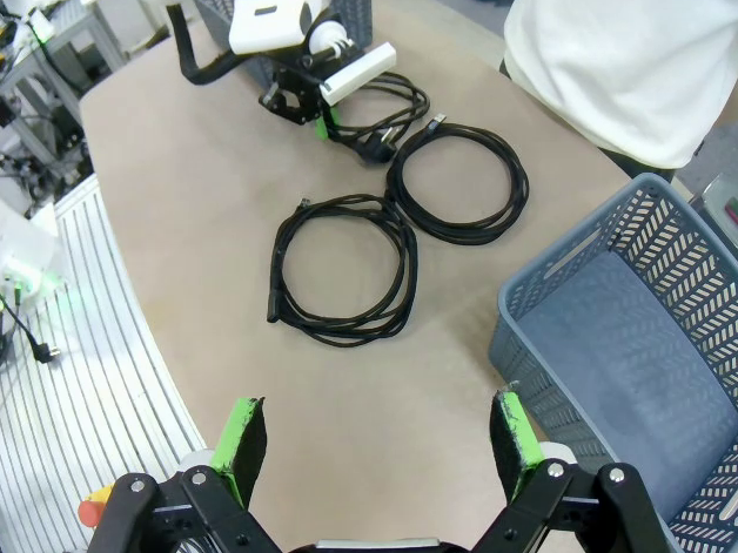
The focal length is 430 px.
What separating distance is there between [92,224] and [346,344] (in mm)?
635

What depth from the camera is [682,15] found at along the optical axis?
0.978 feet

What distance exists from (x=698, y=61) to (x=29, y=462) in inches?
45.05

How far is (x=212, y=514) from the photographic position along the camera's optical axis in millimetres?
76

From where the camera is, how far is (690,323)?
14.40 inches

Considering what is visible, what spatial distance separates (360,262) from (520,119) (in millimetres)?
303

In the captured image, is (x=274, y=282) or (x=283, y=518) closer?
(x=283, y=518)

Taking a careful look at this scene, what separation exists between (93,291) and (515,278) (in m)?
0.698

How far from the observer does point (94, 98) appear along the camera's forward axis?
68.4cm

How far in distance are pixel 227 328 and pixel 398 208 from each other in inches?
9.21

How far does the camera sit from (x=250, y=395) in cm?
40.9

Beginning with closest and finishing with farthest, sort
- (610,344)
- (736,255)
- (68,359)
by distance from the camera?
1. (610,344)
2. (68,359)
3. (736,255)

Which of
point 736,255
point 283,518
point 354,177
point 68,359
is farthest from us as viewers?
point 736,255

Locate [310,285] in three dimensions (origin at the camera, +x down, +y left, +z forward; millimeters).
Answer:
(10, 62, 454)

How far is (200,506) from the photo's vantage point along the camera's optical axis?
7.8cm

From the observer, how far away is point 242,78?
0.627 m

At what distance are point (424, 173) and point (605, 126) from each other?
251 mm

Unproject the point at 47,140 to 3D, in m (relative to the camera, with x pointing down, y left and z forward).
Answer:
(-0.639, 1.487, 1.495)

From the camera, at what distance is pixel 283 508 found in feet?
1.172

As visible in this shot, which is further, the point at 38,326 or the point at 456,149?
the point at 38,326

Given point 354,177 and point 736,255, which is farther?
point 736,255

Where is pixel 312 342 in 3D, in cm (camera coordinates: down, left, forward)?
(6.7, 5.8, 42.7)

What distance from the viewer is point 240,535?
7.1 centimetres
